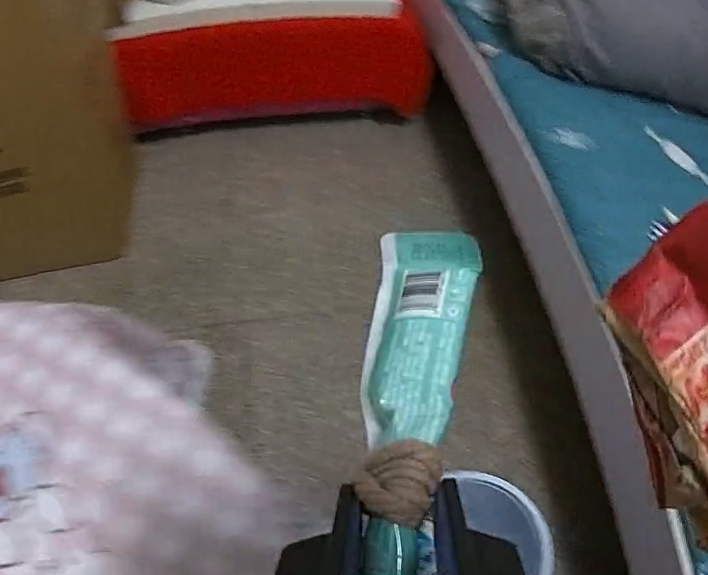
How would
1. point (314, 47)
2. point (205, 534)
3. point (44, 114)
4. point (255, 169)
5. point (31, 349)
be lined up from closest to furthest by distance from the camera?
point (205, 534) → point (31, 349) → point (44, 114) → point (314, 47) → point (255, 169)

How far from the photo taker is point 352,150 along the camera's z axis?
137.0 centimetres

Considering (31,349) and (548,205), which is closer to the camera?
(31,349)

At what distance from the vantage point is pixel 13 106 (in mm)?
724

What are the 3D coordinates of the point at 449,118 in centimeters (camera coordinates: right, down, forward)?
(27.6, -51.4, 149.4)

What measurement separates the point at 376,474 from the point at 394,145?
4.484 ft

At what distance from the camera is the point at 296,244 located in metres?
1.185

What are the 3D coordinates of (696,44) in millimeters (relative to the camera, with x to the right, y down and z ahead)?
(703, -557, 848)

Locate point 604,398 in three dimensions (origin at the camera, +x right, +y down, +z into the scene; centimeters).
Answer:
(36.6, 15.5, 68.7)

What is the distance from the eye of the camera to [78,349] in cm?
26.9

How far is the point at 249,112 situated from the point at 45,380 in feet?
3.770

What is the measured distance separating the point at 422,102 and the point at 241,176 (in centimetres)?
52.7

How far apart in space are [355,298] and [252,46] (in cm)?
64.2

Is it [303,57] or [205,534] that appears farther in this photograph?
[303,57]

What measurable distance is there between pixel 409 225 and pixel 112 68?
0.790m

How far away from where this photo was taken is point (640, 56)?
2.867 ft

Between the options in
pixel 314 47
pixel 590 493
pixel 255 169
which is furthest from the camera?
pixel 255 169

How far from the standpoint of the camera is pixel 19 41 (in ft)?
2.066

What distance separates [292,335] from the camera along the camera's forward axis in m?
1.061

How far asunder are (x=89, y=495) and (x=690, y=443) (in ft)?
0.865

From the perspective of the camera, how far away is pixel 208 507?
9.08 inches

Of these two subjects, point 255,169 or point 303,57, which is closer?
point 303,57

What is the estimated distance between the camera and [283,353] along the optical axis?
1.038m
